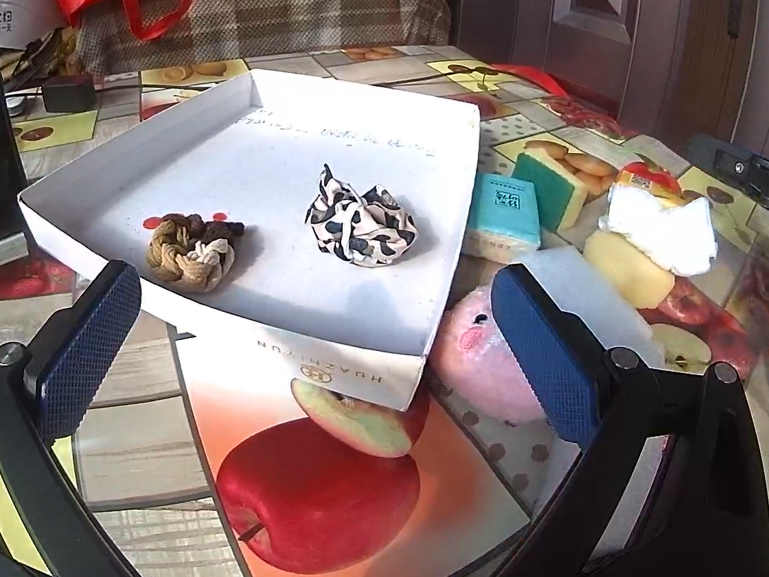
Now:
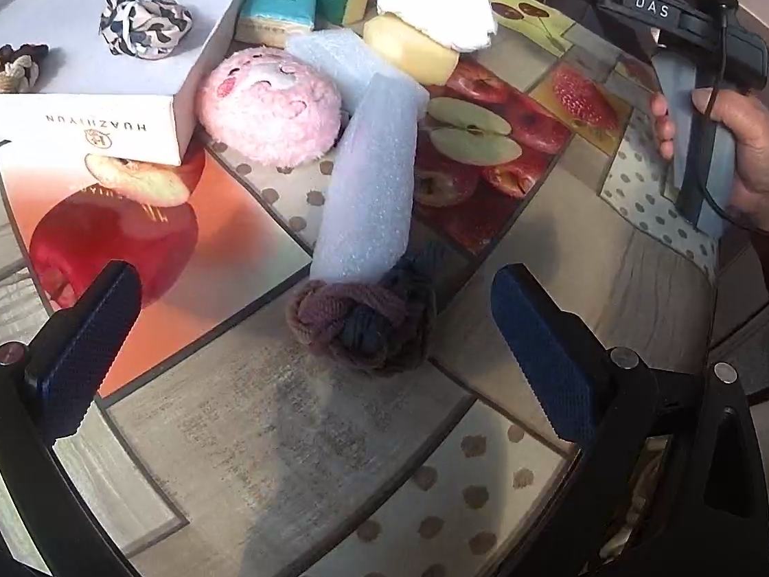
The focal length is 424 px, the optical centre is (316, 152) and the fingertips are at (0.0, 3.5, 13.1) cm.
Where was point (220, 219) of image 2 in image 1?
[442, 475]
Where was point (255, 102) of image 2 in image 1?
[508, 363]
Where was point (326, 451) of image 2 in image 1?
out of view
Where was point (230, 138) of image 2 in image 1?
[465, 390]
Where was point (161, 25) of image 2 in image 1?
[387, 237]
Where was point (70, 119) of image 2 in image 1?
[288, 352]
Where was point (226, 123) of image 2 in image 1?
[467, 378]
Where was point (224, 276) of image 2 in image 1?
[441, 537]
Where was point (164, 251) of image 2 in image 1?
[381, 507]
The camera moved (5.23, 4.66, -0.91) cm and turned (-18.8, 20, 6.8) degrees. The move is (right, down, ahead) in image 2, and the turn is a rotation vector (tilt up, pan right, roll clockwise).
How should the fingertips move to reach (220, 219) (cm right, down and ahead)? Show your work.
In image 1: (442, 475)
Lens distortion: too large to triangulate
Estimated depth: about 18.1 cm
Right of the camera: about -4.2 cm
Down from the camera: about 3.0 cm
From the fingertips = (right, down, depth) - fingertips = (-4.2, 3.0, 18.1) - (0.0, 3.5, 13.1) = (-4.2, -0.5, 5.0) cm
Between the fingers? no
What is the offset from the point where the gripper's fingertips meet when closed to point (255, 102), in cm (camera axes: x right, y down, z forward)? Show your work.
In image 1: (508, 363)
Lens distortion: too large to triangulate
Estimated depth: about 18.5 cm
Right of the camera = (x - centre x) * depth / focal length = (255 - 316) * 18.5 / 424 = -2.7 cm
Down from the camera = (y - centre y) * depth / focal length = (102 - 152) * 18.5 / 424 = -2.2 cm
From the fingertips = (right, down, depth) - fingertips = (-2.7, -2.2, 18.5) - (0.0, 3.5, 13.1) = (-2.7, -5.7, 5.4) cm
Between the fingers? no
